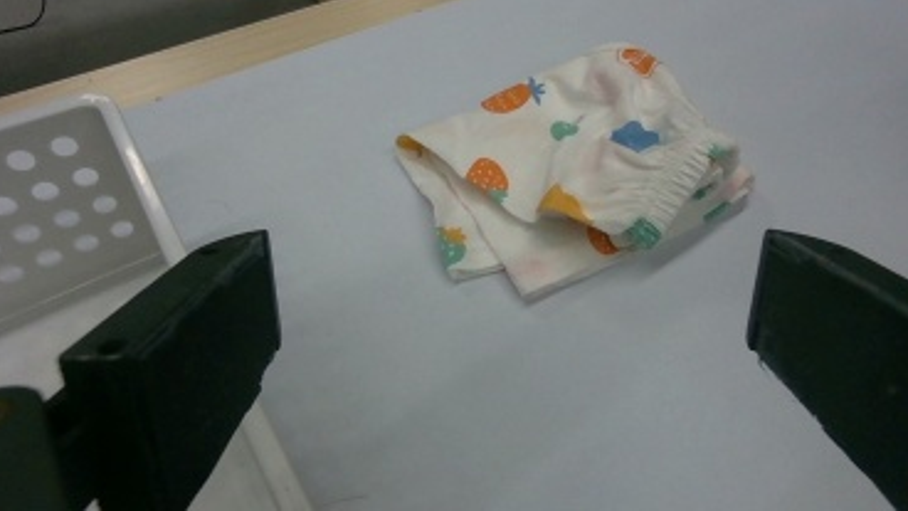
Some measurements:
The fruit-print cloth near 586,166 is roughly 5.8 in across.
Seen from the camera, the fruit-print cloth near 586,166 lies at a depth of 10.4 in.
